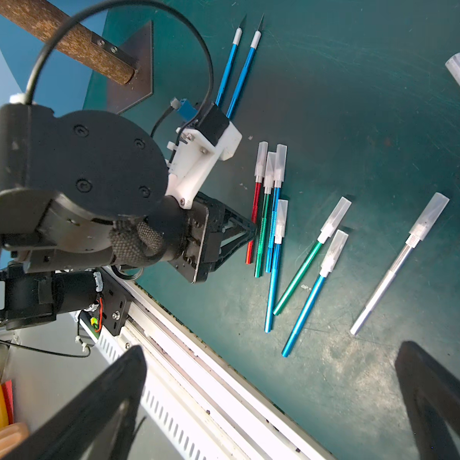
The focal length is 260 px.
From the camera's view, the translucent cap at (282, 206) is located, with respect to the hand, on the right.
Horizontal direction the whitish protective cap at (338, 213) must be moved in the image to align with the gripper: left.
